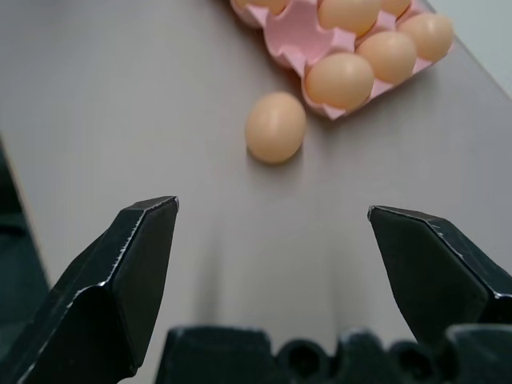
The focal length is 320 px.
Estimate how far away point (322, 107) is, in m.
0.21
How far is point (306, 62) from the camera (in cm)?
23.0
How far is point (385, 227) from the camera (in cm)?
9.4
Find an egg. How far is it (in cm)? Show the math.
Location: (276, 120)
Edge pixels: (275, 93), (275, 163)
Apparent size = 163 - 93 = 70 px
True size ≈ 4.7 cm
Distance from the camera = focal length × true size / apparent size = 320 × 4.7 / 70 = 21.5 cm
